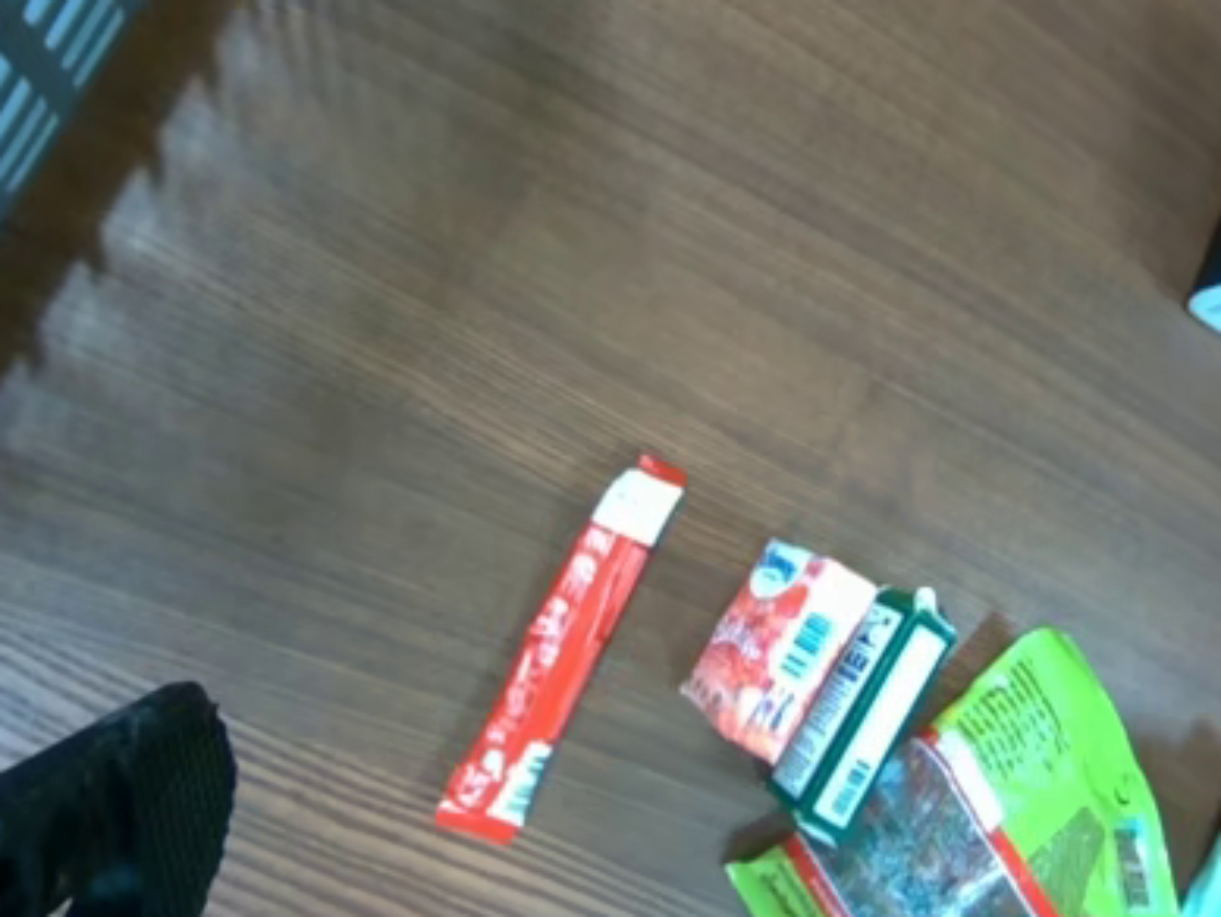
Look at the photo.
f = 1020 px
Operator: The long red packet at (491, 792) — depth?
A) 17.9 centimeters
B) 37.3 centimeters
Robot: B
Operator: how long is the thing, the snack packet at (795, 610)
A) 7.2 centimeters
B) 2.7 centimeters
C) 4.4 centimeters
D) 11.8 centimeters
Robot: A
